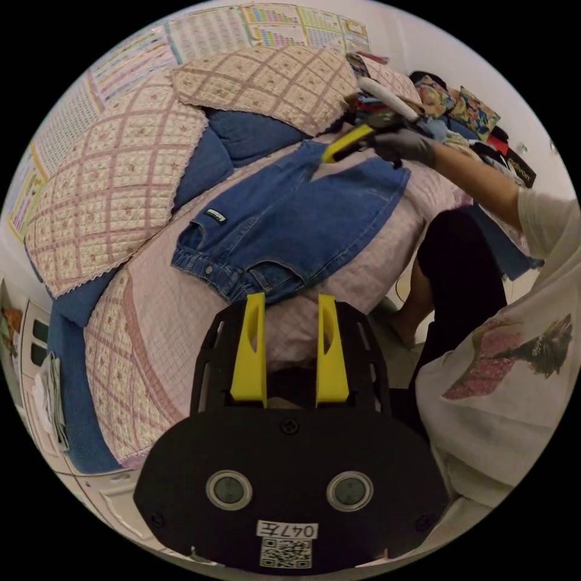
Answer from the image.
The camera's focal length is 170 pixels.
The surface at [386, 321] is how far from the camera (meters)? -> That's 0.938 meters.
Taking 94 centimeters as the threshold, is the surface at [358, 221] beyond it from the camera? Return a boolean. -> False
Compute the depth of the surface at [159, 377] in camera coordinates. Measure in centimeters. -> Maybe 32.8 centimeters.
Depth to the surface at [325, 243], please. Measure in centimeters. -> About 35.9 centimeters from the camera.
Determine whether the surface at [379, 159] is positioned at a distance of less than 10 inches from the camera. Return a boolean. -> False
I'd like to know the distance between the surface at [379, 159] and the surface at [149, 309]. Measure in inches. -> Around 38.9 inches.
